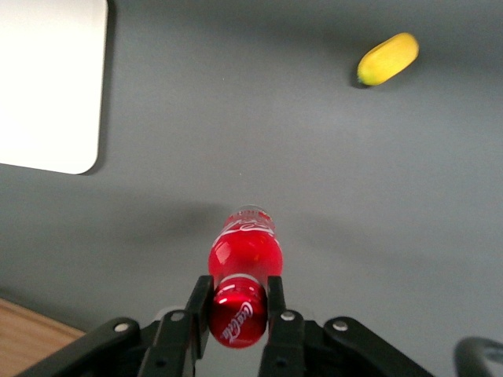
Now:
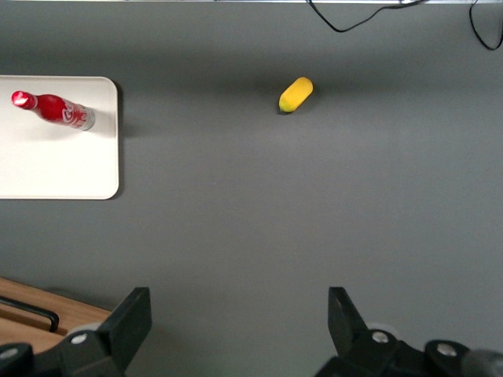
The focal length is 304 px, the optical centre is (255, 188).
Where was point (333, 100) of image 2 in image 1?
[435, 79]
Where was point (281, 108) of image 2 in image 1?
[361, 78]
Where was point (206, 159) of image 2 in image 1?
[233, 137]
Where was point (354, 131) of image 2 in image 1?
[454, 130]
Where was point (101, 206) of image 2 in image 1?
[69, 183]
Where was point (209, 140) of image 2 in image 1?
[242, 109]
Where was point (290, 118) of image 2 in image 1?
[367, 94]
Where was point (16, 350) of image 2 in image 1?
on the gripper
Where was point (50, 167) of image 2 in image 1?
out of view
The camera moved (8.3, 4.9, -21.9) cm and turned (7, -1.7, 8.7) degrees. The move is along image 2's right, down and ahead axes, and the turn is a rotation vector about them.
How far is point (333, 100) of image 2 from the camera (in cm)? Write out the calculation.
In image 1: (435, 79)
Lens distortion: small
With the camera's turn undone = (435, 79) rotated by (-7, 1.7, -8.7) degrees = (424, 92)
Disparity in x = 424 - 333 = 91 px
Pixels from centre = 424 - 255 = 169 px
Depth = (focal length * move right - pixels from centre * move ahead) / disparity = (304 * 8.3 - 169 * (-21.9)) / 91 = (2523.2 - (-3701.1)) / 91 = 6224.3 / 91 = 68.4 cm
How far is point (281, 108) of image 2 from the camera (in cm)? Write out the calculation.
In image 1: (361, 78)
Lens distortion: small
With the camera's turn undone = (361, 78) rotated by (-7, 1.7, -8.7) degrees = (352, 103)
Disparity in x = 352 - 281 = 71 px
Pixels from centre = 352 - 255 = 97 px
Depth = (focal length * move right - pixels from centre * move ahead) / disparity = (304 * 8.3 - 97 * (-21.9)) / 71 = (2523.2 - (-2124.3)) / 71 = 4647.5 / 71 = 65.5 cm
